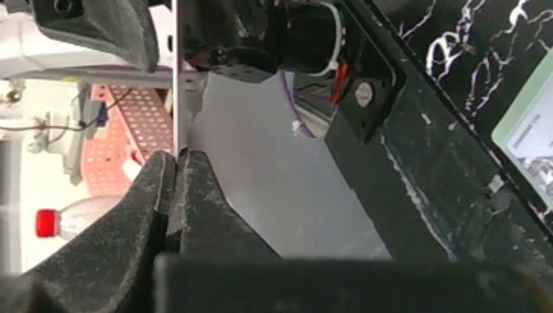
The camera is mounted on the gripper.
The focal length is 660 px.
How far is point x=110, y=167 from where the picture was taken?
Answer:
roughly 1.156m
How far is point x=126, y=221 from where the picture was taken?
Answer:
roughly 0.097m
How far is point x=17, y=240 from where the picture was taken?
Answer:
roughly 2.620m
